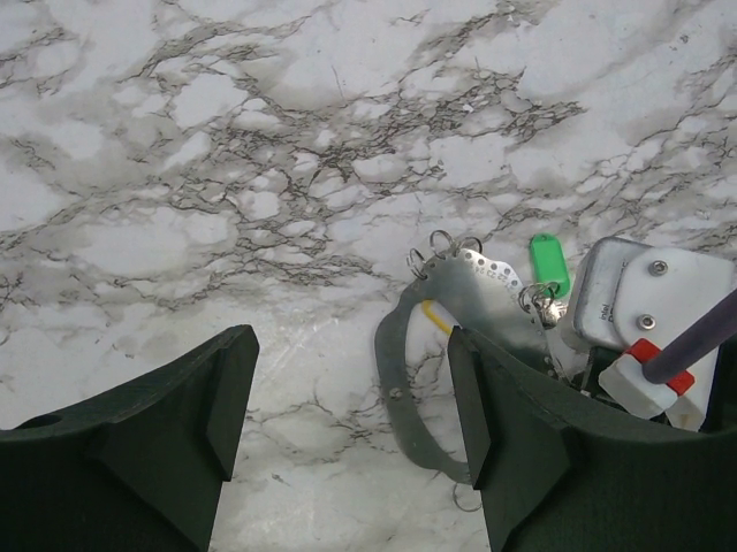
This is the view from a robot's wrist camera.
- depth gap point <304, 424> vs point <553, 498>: 241mm
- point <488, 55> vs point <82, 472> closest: point <82, 472>
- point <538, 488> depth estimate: 76mm
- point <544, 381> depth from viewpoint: 96mm
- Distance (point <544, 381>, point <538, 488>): 25mm
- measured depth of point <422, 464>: 308mm
